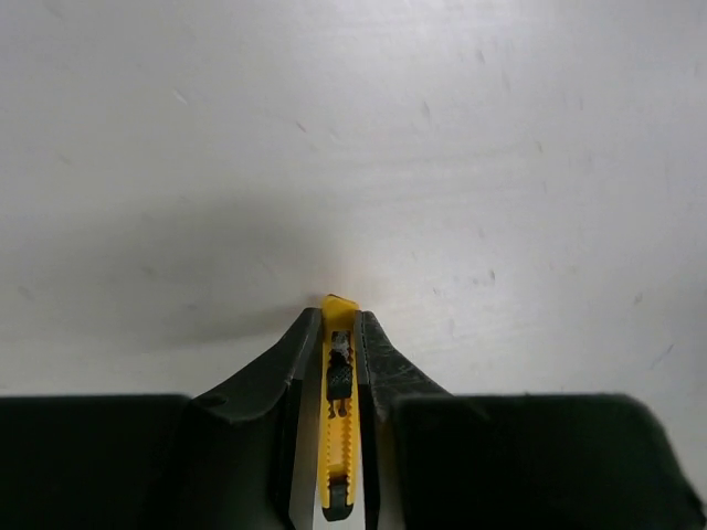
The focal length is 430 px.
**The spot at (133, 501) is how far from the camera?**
3.0 centimeters

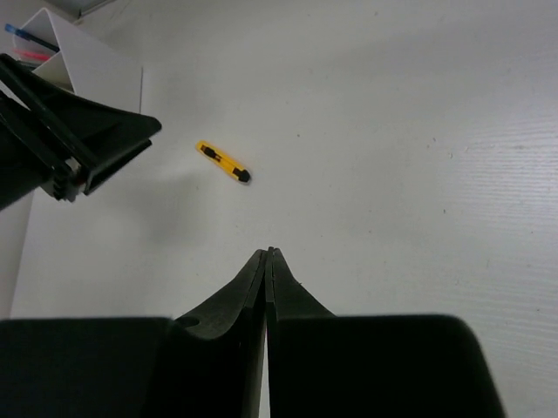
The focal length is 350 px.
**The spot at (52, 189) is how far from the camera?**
28.4 centimeters

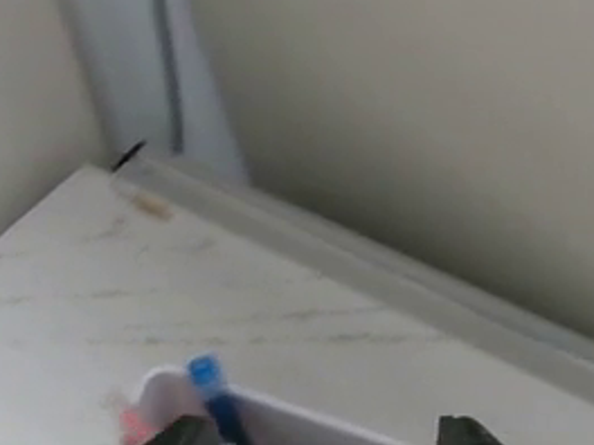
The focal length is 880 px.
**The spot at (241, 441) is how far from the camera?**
27.6 centimeters

